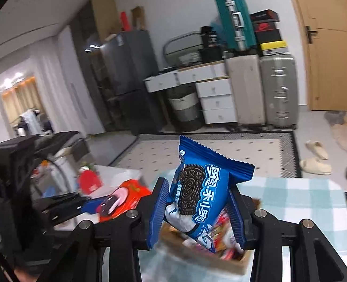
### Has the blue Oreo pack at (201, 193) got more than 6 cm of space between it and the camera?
Yes.

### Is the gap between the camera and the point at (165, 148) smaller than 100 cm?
No.

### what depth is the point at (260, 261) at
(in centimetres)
The depth at the point at (260, 261) is 4.3 cm.

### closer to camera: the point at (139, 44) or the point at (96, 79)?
From the camera's viewpoint, the closer of the point at (139, 44) and the point at (96, 79) is the point at (139, 44).

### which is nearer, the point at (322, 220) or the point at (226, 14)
In the comparison between the point at (322, 220) and the point at (226, 14), the closer to the camera is the point at (322, 220).

